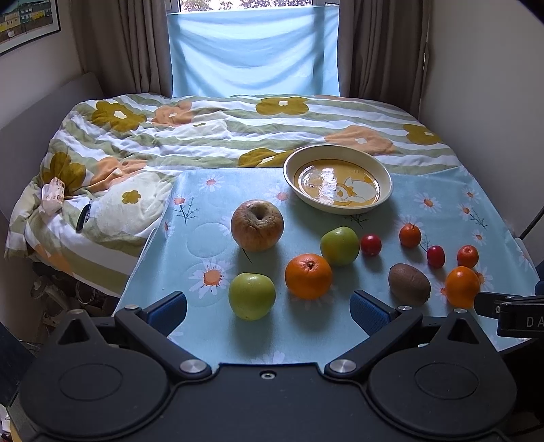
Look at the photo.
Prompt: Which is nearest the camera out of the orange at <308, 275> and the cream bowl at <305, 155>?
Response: The orange.

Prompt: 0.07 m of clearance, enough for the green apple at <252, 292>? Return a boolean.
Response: True

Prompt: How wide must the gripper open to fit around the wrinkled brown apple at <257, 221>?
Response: 0.070 m.

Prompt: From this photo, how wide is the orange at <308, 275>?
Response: 0.058 m.

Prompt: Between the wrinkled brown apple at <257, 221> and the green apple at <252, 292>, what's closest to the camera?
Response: The green apple.

